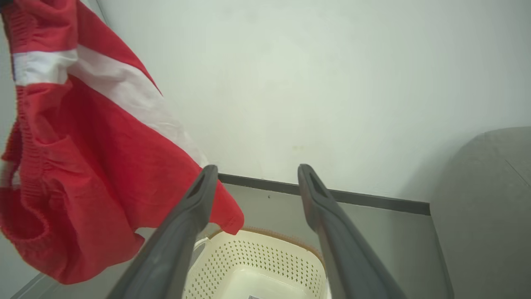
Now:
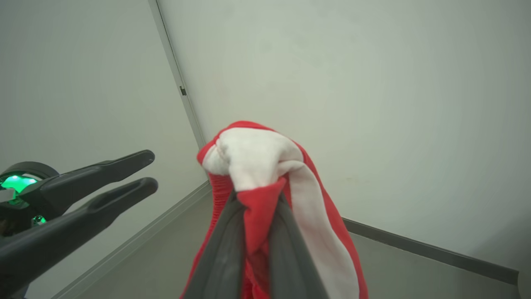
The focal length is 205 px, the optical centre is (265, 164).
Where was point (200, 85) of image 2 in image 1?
hidden
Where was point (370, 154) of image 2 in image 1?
[311, 120]
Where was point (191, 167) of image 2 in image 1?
hidden
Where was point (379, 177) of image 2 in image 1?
[320, 140]
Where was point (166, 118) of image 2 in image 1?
hidden
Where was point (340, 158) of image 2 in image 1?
[287, 127]
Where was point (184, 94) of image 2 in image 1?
hidden
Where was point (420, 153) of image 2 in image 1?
[349, 114]
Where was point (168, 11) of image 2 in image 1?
out of view
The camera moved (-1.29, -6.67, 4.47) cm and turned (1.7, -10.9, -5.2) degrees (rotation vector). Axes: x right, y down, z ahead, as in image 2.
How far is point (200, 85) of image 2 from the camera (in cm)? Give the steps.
In image 1: hidden, so can't triangulate
Estimated depth ≈ 80.9 cm
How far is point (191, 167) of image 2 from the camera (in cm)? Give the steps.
In image 1: hidden, so can't triangulate
Estimated depth ≈ 86.4 cm
